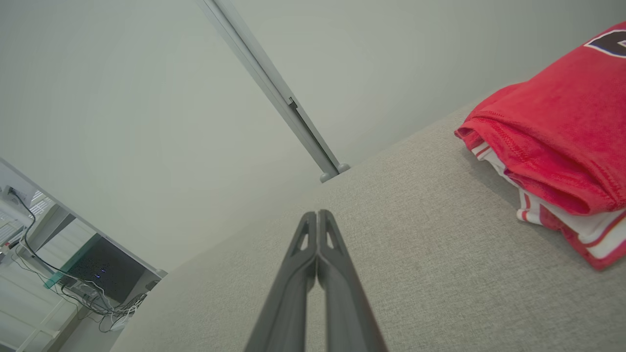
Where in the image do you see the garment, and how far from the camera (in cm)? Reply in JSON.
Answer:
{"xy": [552, 132], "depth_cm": 18.1}

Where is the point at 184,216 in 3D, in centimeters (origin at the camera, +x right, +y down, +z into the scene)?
(-51.9, 9.2, 99.5)

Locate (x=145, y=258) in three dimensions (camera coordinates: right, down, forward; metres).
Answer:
(-0.801, 0.316, 1.160)

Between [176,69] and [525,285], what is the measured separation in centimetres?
86.2

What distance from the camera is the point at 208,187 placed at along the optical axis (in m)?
0.907

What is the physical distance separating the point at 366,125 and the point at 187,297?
2.092 ft

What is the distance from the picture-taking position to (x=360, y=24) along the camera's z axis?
0.595 meters

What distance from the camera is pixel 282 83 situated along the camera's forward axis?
690mm

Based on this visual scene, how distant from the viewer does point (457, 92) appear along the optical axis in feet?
2.165

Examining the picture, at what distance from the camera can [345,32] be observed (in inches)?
23.89

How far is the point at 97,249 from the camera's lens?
189.1 cm

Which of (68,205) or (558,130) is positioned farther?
(68,205)

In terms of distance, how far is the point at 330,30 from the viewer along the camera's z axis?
1.995 feet

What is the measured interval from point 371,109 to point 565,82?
20.84 inches

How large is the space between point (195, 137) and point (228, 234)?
1.409ft

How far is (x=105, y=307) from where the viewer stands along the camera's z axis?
1.797 m

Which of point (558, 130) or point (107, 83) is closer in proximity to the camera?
point (558, 130)

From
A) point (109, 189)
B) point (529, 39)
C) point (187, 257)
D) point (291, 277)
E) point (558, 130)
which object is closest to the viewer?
point (291, 277)
